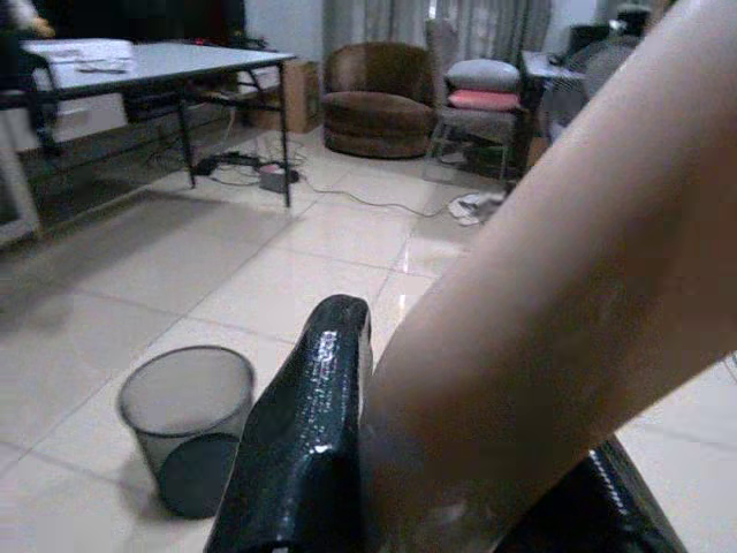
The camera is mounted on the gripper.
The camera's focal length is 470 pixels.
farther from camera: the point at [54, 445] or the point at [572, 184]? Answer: the point at [54, 445]
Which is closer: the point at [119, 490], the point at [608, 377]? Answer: the point at [608, 377]
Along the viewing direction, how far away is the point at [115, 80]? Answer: 45.5 inches
